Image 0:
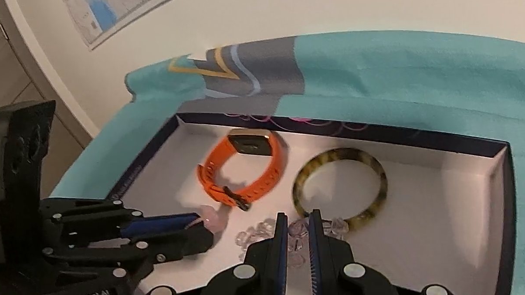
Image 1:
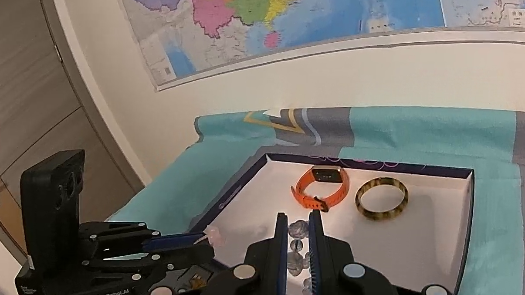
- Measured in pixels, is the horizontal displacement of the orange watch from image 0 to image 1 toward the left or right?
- Right.
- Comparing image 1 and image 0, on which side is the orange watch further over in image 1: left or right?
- Right.
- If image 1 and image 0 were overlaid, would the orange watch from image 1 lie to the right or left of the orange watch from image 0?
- Right.
